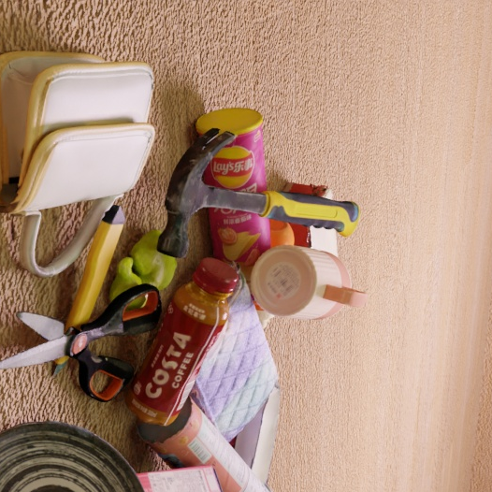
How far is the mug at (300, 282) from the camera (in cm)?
95.6
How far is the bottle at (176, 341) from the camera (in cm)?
84.4
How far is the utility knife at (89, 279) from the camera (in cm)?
75.8
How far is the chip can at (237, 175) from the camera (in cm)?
96.5
